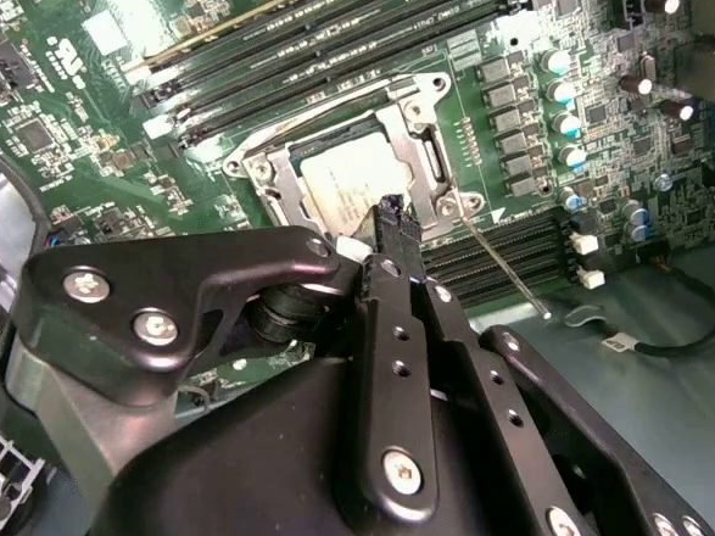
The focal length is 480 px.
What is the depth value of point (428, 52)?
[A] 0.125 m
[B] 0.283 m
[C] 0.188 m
C
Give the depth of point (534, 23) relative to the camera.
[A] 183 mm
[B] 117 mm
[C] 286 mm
A
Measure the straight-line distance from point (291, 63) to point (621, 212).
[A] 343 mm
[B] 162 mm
B
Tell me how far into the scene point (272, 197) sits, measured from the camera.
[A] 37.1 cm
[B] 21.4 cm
B
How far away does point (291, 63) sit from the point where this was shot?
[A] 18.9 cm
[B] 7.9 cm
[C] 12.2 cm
A
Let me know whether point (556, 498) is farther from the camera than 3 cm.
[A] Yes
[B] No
A
